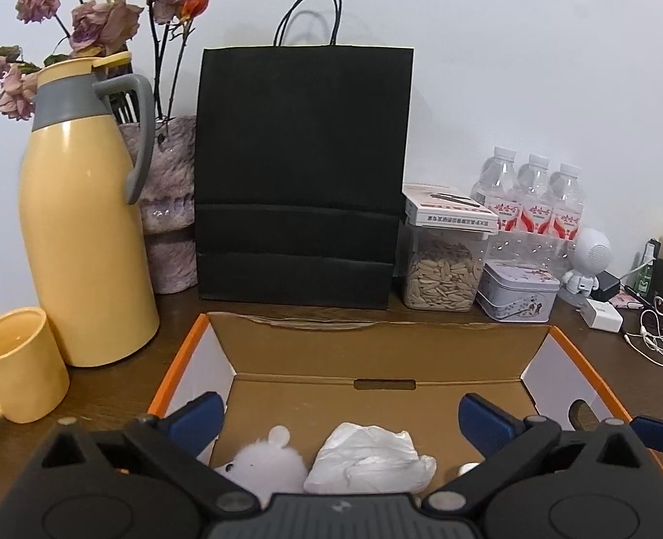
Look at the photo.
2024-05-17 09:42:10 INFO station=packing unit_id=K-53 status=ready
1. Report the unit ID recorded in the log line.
The unit ID is K-53.
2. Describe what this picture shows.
A robot gripper faces an open cardboard box on a dark wooden table, with a black paper bag, a vase of flowers, water bottles and other household items behind it.
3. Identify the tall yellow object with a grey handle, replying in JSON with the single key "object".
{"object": "thermos jug"}
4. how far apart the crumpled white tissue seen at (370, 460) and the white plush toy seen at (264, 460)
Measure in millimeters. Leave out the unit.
64
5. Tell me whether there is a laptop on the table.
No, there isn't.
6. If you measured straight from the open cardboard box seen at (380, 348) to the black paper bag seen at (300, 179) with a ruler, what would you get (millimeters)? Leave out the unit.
222
